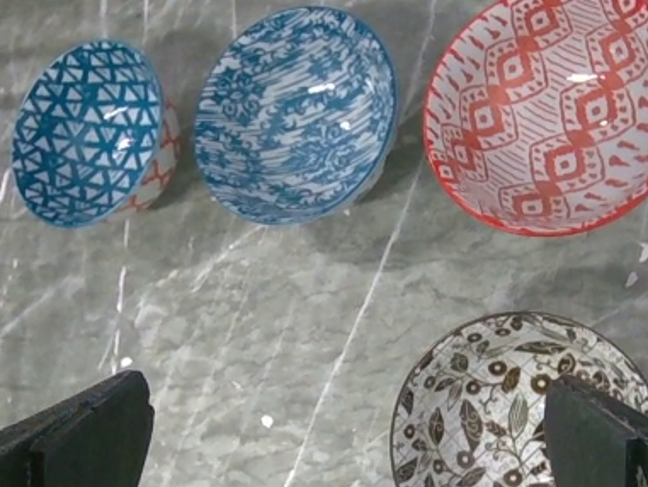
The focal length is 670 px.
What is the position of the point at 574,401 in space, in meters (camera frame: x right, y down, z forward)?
(0.049, 0.031, 0.126)

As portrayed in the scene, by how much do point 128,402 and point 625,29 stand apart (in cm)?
27.9

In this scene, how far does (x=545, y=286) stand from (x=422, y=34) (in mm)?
165

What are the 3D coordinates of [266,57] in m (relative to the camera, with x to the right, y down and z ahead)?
(-0.032, -0.104, 0.390)

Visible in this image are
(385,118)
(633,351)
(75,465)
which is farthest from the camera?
(385,118)

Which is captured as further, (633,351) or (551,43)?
(551,43)

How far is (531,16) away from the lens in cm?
32.3

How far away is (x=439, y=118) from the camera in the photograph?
0.326 metres

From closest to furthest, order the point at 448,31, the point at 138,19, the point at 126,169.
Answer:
1. the point at 448,31
2. the point at 126,169
3. the point at 138,19

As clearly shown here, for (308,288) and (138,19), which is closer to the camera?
(308,288)

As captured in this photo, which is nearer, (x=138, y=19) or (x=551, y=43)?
(x=551, y=43)

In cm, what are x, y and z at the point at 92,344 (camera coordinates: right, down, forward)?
(-15.5, 6.9, 45.6)

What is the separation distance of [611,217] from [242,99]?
0.718 ft

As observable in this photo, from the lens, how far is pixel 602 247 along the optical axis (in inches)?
12.95

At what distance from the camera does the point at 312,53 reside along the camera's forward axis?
15.33 inches

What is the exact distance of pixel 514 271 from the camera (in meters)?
0.346

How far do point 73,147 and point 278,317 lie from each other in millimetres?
187

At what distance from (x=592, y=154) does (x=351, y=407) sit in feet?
0.608

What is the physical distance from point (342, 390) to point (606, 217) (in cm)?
17.2

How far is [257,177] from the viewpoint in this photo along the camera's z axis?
0.397 metres

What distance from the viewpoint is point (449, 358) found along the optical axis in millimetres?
305

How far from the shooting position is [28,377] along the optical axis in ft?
1.557

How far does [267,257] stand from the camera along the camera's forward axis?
0.411 meters
